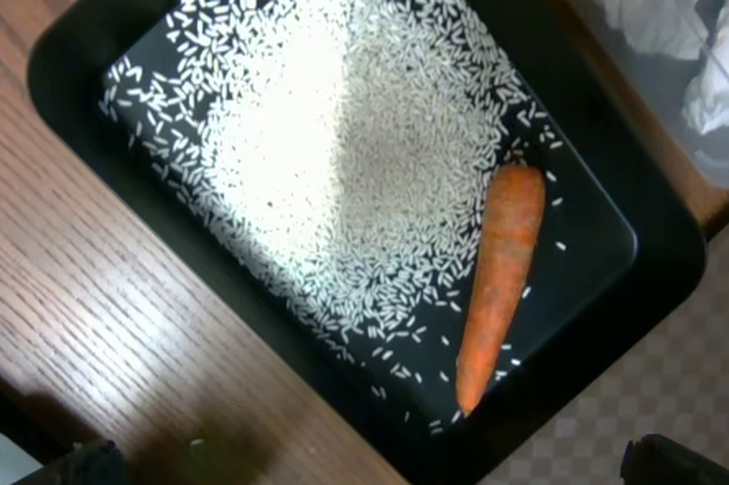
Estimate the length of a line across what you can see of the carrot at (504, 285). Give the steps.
Physical size ~ 2.4 cm
Opposite edges: (474, 281), (523, 289)
Apparent size = sqrt((523 - 474)**2 + (289 - 281)**2) = 50 px
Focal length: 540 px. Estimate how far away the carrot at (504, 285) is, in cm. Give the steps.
Distance from the camera = focal length * physical size / apparent size = 540 * 2.4 / 50 = 25.9 cm
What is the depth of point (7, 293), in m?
0.255
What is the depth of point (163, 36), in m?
0.241
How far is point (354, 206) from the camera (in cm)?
26.7
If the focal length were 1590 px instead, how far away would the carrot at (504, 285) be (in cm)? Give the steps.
Distance from the camera = focal length * physical size / apparent size = 1590 * 2.4 / 50 = 76.3 cm
